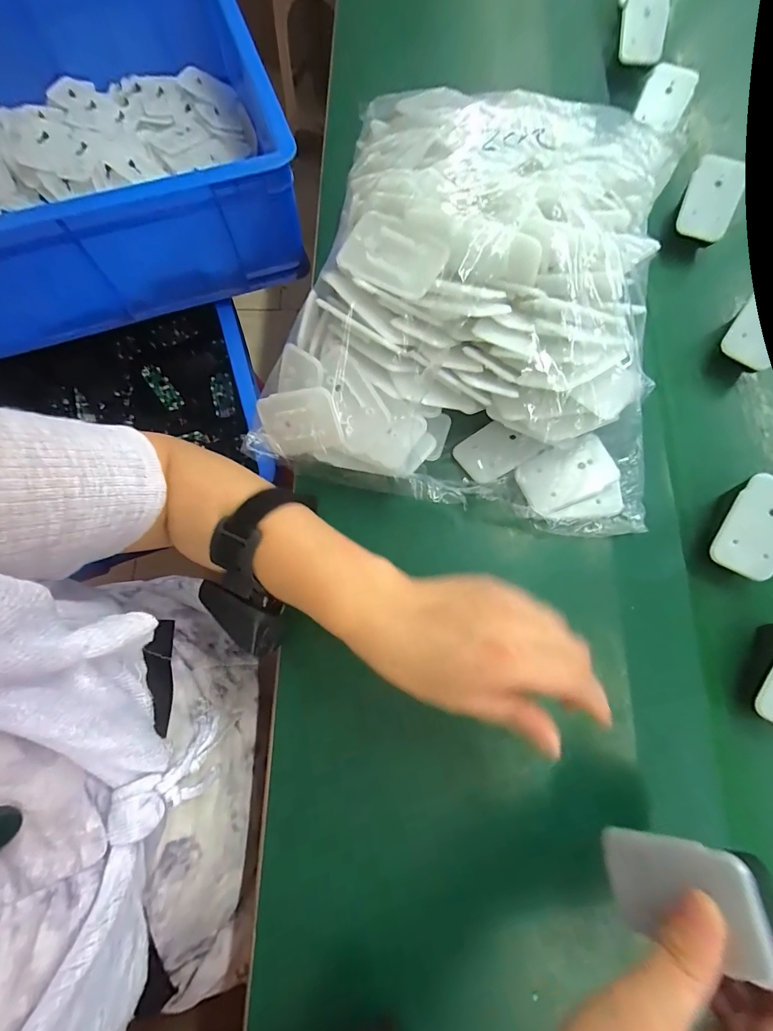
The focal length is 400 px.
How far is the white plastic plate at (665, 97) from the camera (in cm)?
38.0
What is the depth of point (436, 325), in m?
0.239
